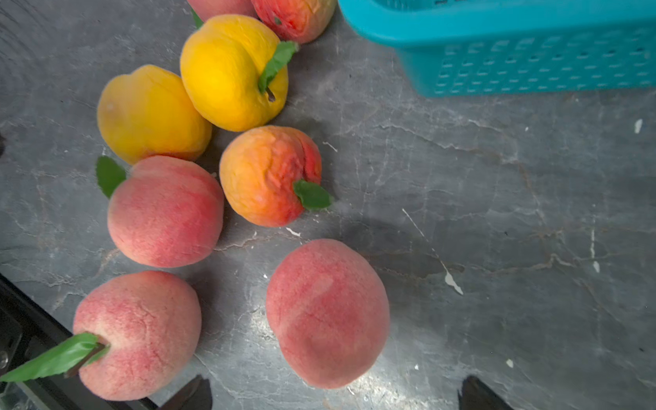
- Given the pink peach @ (329,313) and the grey table @ (538,219), return the one closer to the camera.
- The pink peach.
- Can you tell how far the point at (249,155) is from the camera? (Unit: centimeters)
- It's roughly 16.1cm from the lens.
- distance from camera to the point at (503,254)? (Unit: centimeters)
- The camera is 17.2cm from the point at (503,254).
- Please verify whether the lens is less than 20cm from the point at (99,133). Write 1 for yes and 0 for no.
- 0
- i need the depth for the point at (621,79)
(Unit: centimeters)
- Somewhere near 14.9cm.
- The point at (258,64) is how far from the camera? (Unit: centimeters)
- The camera is 19.0cm from the point at (258,64).
